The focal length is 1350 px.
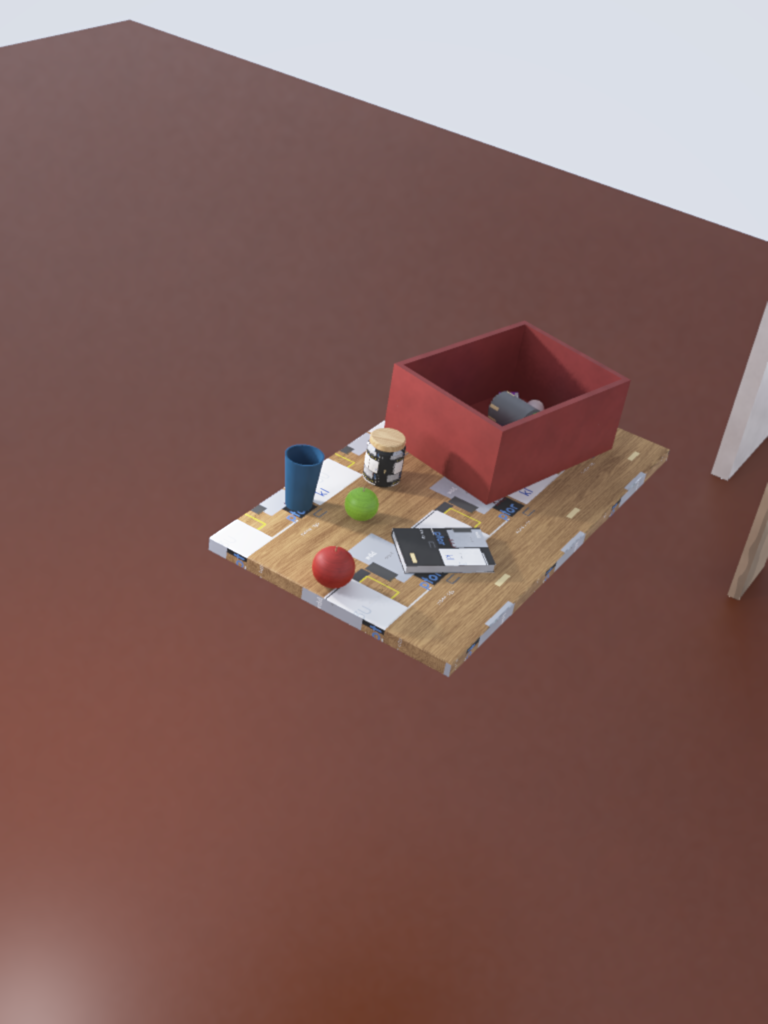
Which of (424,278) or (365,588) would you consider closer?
(365,588)

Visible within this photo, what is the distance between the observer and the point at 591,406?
2742mm

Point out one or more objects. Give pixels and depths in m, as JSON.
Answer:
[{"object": "book", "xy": [442, 550], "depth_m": 2.471}, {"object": "cup", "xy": [302, 476], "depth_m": 2.485}]

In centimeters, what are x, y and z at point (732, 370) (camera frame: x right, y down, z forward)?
(136.1, -55.2, 526.7)

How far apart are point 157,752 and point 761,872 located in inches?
56.40

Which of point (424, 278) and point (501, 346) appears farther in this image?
point (424, 278)

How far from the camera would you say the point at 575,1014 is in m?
2.735

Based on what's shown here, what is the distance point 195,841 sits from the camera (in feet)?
9.731

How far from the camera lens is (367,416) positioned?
458.5 centimetres

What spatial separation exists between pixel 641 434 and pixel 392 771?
1.974m

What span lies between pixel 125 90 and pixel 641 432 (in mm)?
3682

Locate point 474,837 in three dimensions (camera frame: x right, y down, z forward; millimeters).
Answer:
(207, 745, 3089)

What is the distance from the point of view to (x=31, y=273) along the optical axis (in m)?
5.115

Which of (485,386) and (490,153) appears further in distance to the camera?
(490,153)

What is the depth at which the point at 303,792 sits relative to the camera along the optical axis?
3130mm

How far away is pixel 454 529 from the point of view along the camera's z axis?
2.532 meters

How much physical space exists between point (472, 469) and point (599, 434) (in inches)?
13.39

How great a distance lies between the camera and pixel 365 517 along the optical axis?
99.12 inches
